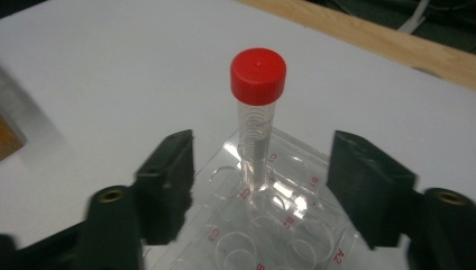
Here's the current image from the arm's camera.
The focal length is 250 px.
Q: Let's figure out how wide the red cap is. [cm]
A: 1.9 centimeters
